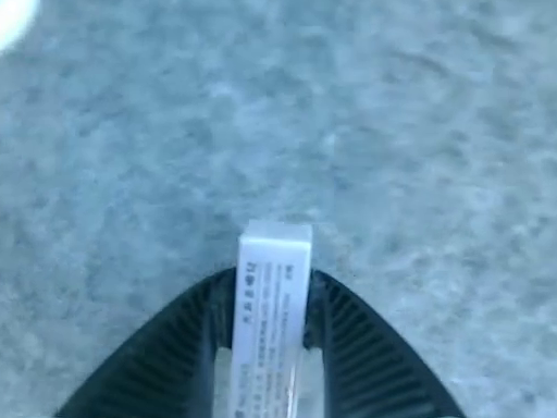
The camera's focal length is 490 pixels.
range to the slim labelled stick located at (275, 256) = 113 millimetres
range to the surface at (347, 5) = 131 millimetres
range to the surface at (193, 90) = 138 millimetres
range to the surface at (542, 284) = 139 millimetres
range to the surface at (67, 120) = 142 millimetres
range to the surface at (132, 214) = 144 millimetres
